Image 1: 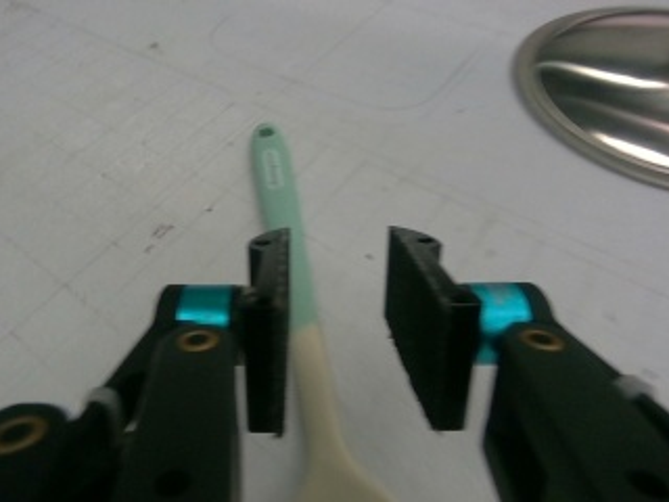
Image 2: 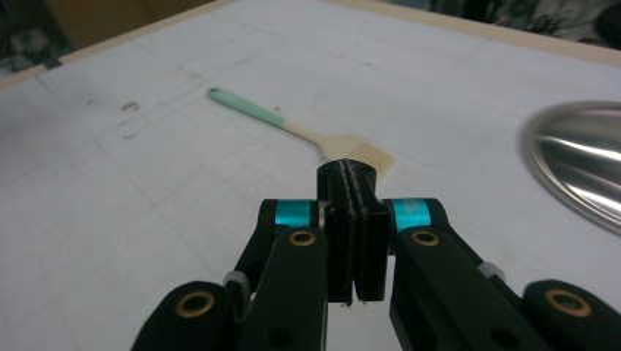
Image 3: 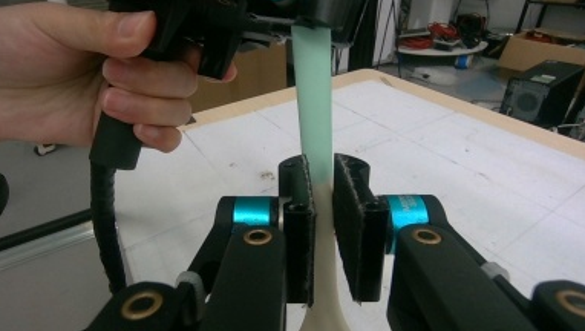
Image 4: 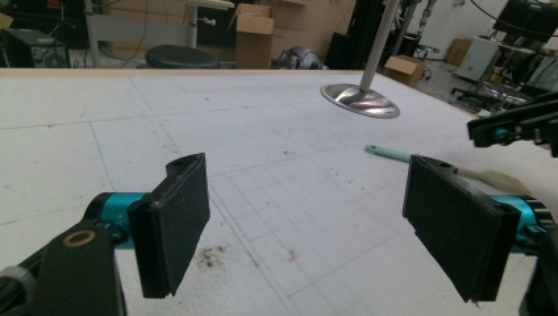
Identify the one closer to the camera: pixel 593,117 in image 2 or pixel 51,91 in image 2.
Pixel 593,117 in image 2
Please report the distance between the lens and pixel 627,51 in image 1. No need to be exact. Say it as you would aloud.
Twenty-three centimetres
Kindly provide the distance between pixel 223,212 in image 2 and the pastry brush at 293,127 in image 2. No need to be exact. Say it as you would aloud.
Ten centimetres
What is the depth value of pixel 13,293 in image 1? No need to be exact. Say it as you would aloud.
Sixteen centimetres
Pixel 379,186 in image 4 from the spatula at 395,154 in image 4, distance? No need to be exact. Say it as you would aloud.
Eight centimetres
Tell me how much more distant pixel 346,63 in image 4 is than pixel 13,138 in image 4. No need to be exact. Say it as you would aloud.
Two hundred thirty-nine centimetres
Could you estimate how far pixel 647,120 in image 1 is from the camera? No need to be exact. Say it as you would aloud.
Twenty-one centimetres
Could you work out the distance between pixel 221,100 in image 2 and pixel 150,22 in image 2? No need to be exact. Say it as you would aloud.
One hundred seventy-two centimetres
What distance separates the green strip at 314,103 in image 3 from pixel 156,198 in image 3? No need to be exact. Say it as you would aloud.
Thirty-two centimetres
